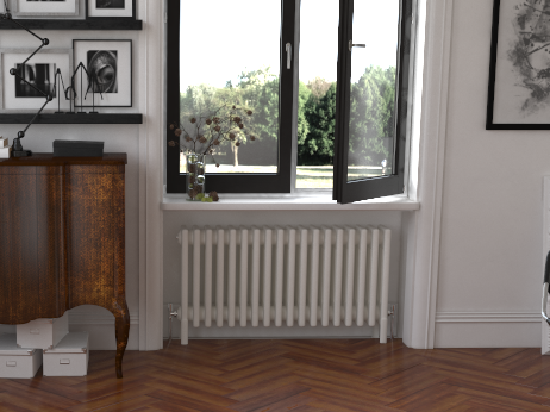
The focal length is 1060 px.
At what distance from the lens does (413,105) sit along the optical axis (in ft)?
21.8

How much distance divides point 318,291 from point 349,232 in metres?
0.46

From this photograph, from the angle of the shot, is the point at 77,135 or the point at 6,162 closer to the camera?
the point at 6,162

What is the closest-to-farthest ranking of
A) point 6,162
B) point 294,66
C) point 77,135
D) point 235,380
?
point 6,162, point 235,380, point 77,135, point 294,66

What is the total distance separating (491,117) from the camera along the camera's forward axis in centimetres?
646

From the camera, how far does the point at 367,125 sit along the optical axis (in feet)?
20.7

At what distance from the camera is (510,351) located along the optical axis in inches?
259

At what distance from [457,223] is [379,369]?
1.07 metres

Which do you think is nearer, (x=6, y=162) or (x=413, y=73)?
(x=6, y=162)

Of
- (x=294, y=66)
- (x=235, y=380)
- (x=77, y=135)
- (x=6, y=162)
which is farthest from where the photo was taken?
(x=294, y=66)

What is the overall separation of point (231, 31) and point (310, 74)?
3232 millimetres

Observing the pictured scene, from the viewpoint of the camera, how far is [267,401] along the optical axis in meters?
5.41

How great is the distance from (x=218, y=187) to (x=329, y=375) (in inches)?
55.3

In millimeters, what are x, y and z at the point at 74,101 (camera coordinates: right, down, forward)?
(-1162, -605, 6095)

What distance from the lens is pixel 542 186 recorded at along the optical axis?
21.6 feet

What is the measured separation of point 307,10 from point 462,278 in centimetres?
381

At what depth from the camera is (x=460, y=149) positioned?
648cm

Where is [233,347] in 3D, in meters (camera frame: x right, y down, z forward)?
(-0.25, 0.87, 6.49)

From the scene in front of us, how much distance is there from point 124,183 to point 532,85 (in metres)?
2.53

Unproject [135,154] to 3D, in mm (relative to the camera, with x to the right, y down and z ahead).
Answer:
(-825, -306, 6215)

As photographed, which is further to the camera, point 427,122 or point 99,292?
point 427,122

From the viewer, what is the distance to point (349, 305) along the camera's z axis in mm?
6631

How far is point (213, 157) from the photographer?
6564 millimetres
